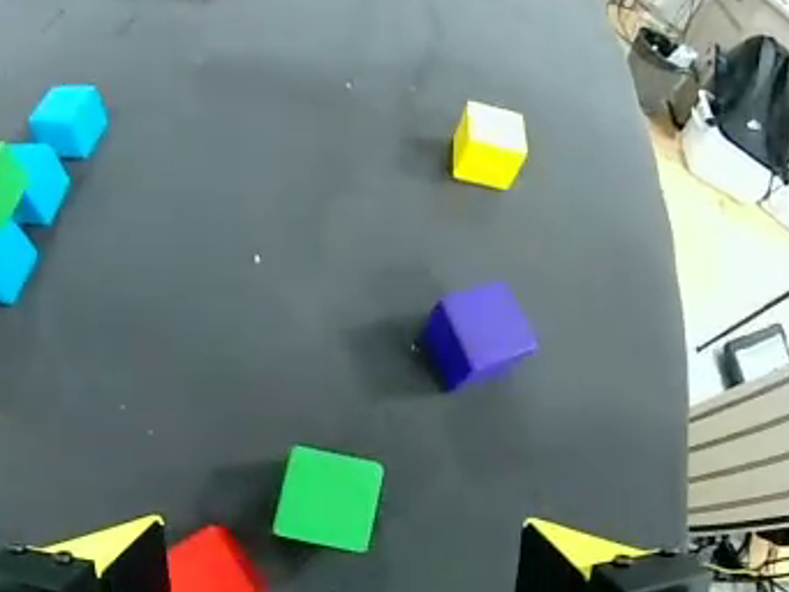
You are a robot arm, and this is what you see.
The physical width of the green cube located at (332, 489) comes out to 30 mm.
The distance from the camera to the yellow cube located at (491, 151) is 213 mm.
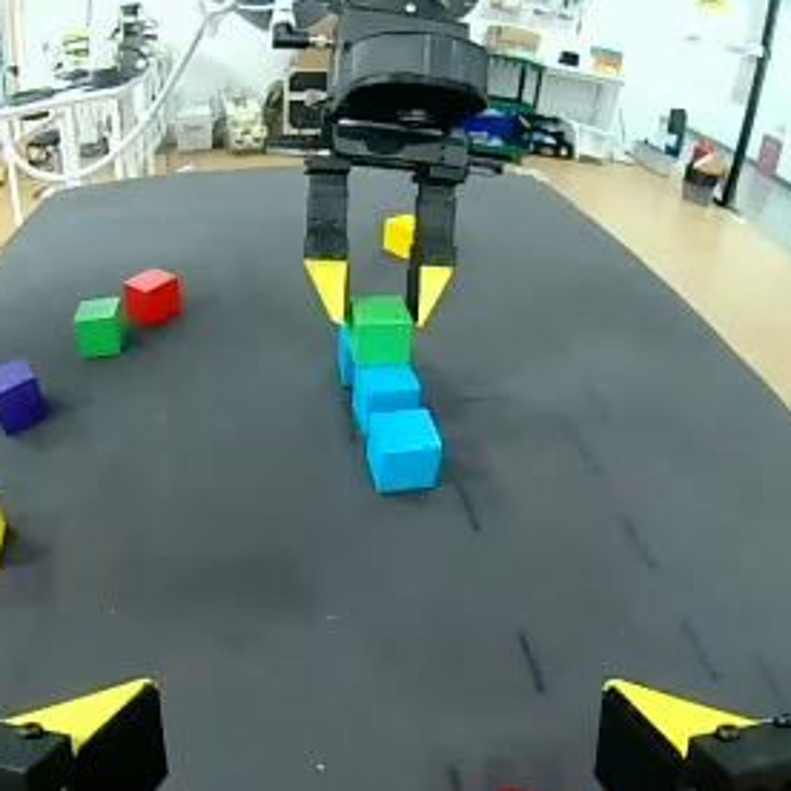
The physical width of the small blue cube located at (399, 442) comes out to 34 mm.
The distance from the camera to the small blue cube located at (399, 442) is 291 mm.
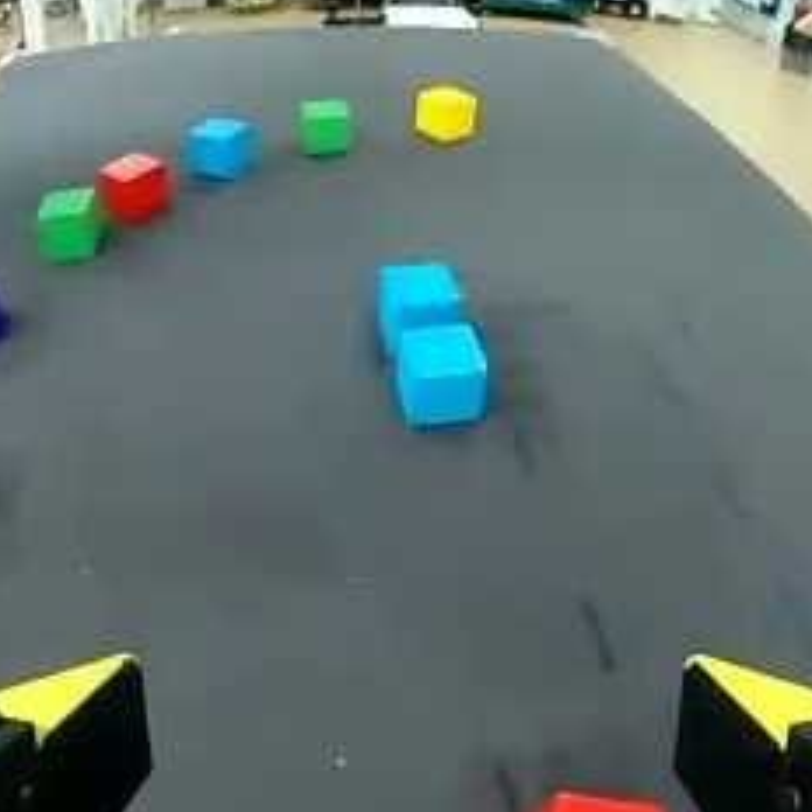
The distance from the camera to the green cube located at (71, 222) is 358 mm.
